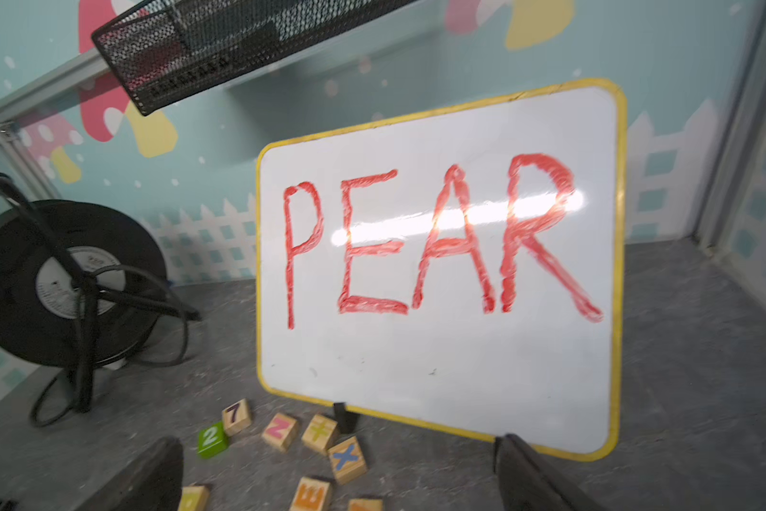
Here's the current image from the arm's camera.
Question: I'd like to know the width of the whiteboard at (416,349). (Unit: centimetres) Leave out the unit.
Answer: 34.6

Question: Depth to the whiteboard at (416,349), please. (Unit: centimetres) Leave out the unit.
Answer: 31.1

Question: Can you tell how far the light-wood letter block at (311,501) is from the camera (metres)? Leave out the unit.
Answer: 0.291

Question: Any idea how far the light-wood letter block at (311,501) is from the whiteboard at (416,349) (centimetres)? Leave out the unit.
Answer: 16.1

